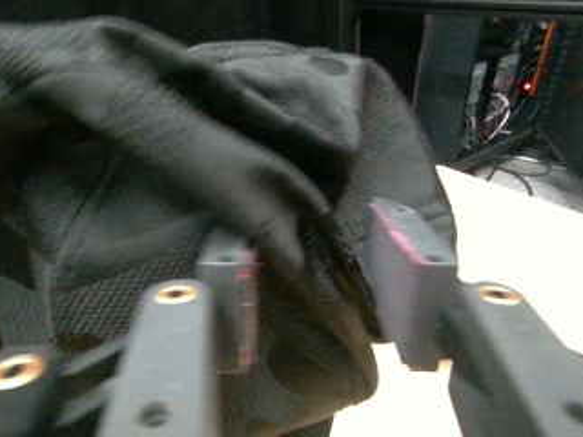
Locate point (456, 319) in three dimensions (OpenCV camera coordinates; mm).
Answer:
(30, 18, 72)

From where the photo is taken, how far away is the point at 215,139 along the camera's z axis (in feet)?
0.29

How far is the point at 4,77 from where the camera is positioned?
83mm

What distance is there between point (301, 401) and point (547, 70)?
2.10m

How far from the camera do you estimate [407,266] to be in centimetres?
8.1

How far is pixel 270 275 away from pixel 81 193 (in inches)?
2.06

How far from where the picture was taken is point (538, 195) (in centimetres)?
157.6

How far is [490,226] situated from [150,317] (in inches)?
17.07

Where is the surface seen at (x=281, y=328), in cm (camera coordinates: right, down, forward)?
(-0.3, 2.8, 10.1)

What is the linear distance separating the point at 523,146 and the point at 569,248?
68.74 inches

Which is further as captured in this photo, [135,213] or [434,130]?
[434,130]

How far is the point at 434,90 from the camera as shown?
1.51 m

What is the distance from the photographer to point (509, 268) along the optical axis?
14.80 inches

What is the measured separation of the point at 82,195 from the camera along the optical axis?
9.8cm

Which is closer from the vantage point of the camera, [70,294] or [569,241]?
[70,294]

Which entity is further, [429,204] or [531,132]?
[531,132]

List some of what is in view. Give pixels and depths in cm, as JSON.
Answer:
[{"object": "cap", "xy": [261, 208], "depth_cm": 9.1}]

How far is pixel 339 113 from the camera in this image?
11.8cm
